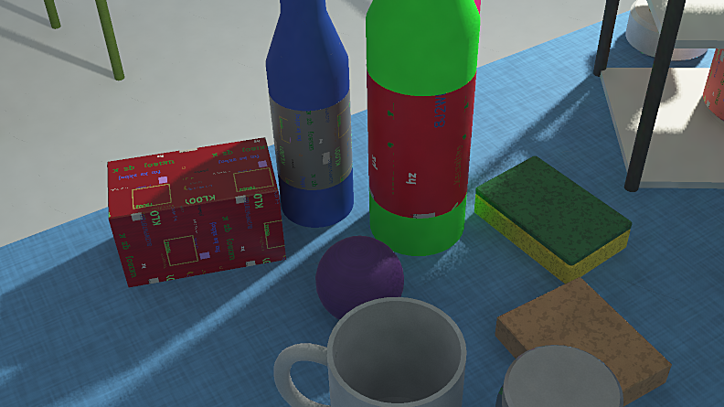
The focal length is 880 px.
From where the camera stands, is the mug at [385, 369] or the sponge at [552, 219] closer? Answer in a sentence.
The mug at [385, 369] and the sponge at [552, 219] differ in depth, and the closer of them is the mug.

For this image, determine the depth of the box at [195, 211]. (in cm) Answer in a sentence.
From where the picture was taken, the box at [195, 211] is about 62 cm away.

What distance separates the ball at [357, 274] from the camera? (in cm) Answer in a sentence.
In camera coordinates, the ball at [357, 274] has a depth of 59 cm.

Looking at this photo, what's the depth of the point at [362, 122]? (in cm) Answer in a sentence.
Relative to the camera, the point at [362, 122] sits at a depth of 81 cm.

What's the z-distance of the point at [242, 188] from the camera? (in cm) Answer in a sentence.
In camera coordinates, the point at [242, 188] has a depth of 63 cm.

